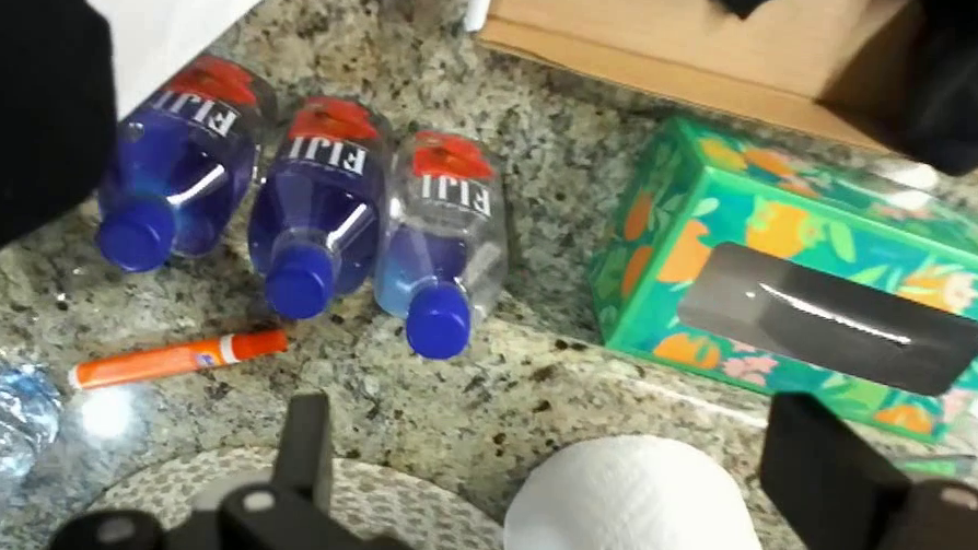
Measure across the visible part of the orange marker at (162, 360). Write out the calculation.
Physical size: about 13.0 cm
Endpoints: (69, 379), (286, 337)
Apparent size = sqrt((286 - 69)^2 + (379 - 337)^2) = 221 px
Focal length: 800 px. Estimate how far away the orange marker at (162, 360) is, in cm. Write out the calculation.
Depth = focal length * physical size / apparent size = 800 * 13.0 / 221 = 47.1 cm
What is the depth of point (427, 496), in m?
0.515
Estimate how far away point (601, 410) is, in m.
0.472
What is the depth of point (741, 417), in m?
0.475
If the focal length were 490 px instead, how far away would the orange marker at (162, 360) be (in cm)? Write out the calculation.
Depth = focal length * physical size / apparent size = 490 * 13.0 / 221 = 28.8 cm
